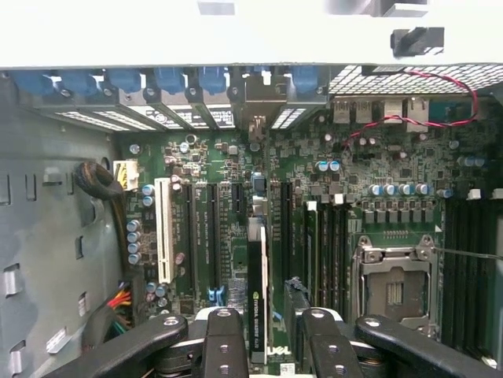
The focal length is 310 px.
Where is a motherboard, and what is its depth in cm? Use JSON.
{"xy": [322, 208], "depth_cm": 25.5}
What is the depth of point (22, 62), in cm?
10.7
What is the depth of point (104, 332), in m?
0.207
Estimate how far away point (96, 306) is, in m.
0.222
